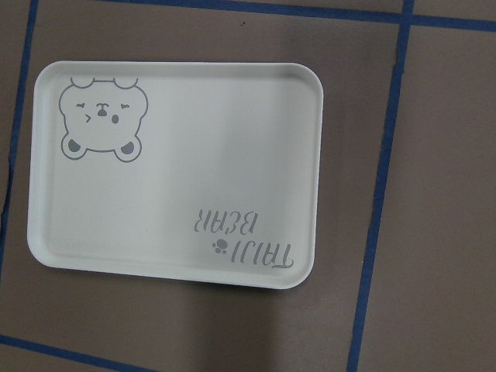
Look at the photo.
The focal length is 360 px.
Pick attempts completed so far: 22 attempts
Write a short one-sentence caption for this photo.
A white rectangular tray with a winking cartoon bear and upside-down lettering lies on a brown surface crossed by blue lines.
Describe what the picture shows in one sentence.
Seen from above, an empty white tray with rounded corners, printed in grey with a bear and the words "TAIJI BEAR", rests on a brown surface marked with dark blue lines.
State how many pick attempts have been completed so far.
22 attempts
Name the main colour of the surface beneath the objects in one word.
Brown
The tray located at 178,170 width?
about 31 centimeters
